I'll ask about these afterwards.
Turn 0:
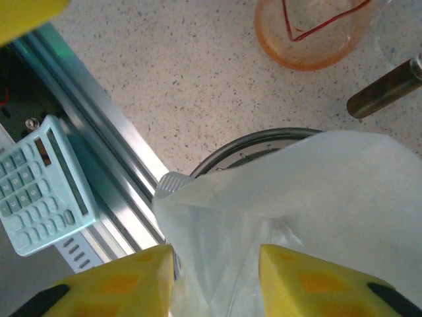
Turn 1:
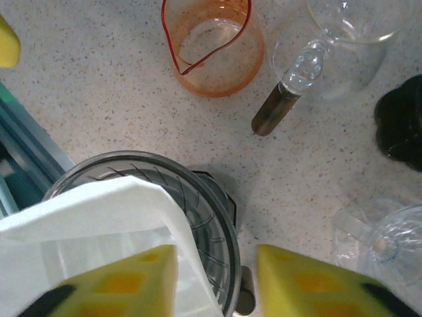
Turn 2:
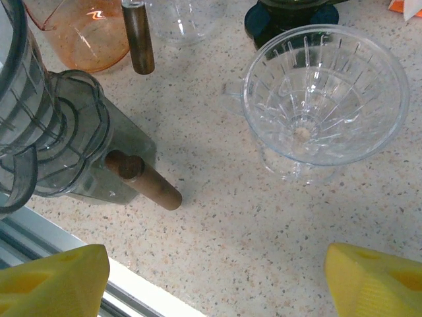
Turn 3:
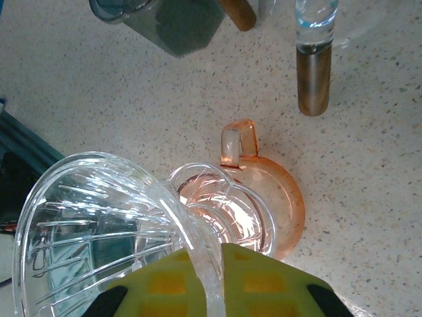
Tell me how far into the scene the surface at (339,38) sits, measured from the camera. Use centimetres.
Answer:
22.0 cm from the camera.
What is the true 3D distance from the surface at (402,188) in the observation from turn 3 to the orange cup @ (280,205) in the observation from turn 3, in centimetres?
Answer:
About 9.8 cm, straight-line.
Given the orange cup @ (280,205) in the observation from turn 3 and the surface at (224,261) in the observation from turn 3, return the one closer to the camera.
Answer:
The surface at (224,261) in the observation from turn 3 sits closer.
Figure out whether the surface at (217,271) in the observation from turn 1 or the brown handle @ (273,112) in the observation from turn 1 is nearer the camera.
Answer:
It's the surface at (217,271) in the observation from turn 1.
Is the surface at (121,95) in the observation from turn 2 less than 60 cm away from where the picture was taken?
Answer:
yep
